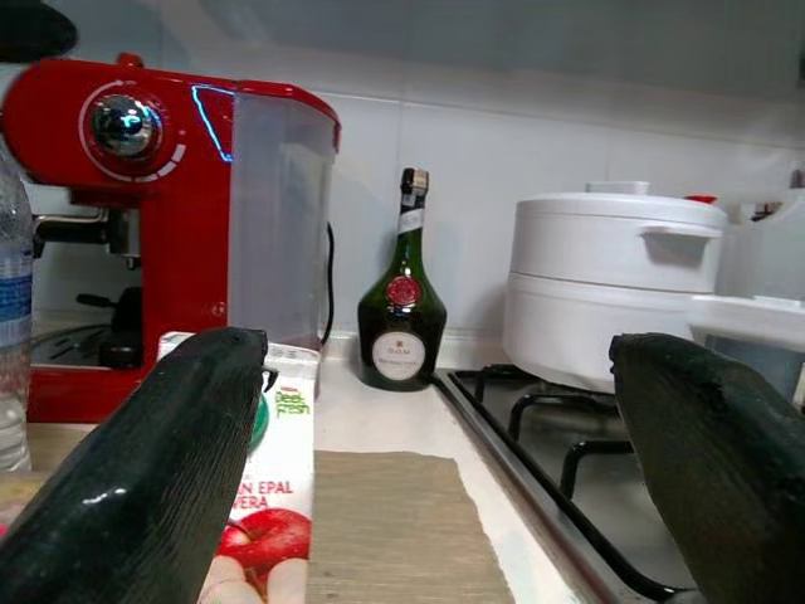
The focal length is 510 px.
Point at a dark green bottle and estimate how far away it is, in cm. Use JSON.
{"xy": [400, 313], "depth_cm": 53.5}
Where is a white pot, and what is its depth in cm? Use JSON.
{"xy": [560, 324], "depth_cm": 44.5}
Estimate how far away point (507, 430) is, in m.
0.419
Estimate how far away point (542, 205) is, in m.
0.462
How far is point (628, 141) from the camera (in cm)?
68.7
